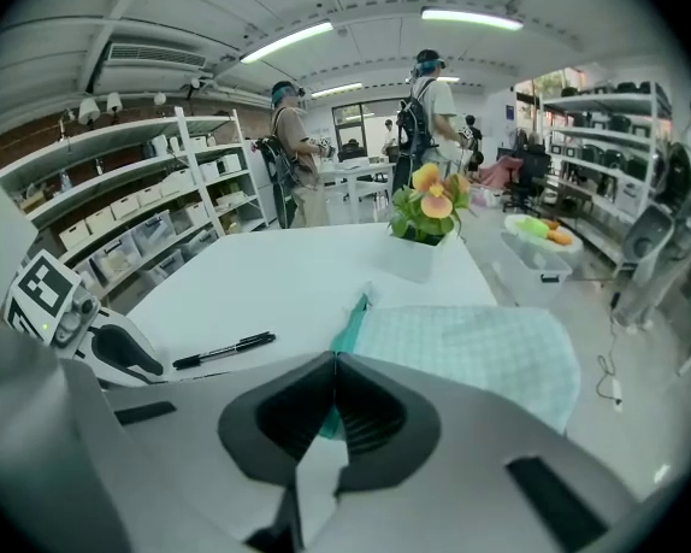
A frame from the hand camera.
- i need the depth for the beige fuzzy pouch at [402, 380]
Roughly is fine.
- This photo doesn't show any beige fuzzy pouch.
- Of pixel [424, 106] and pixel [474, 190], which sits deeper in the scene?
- pixel [474, 190]
